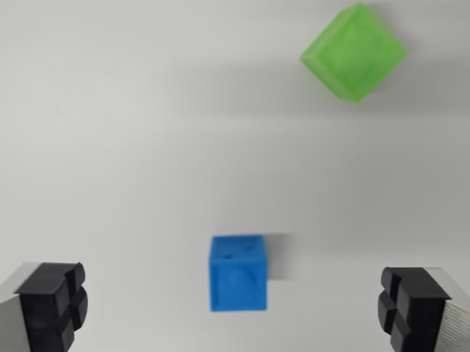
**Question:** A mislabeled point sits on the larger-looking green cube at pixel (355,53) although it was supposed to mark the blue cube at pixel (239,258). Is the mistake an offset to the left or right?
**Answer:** Right.

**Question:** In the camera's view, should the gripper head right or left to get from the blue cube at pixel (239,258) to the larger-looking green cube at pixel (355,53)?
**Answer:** Right.

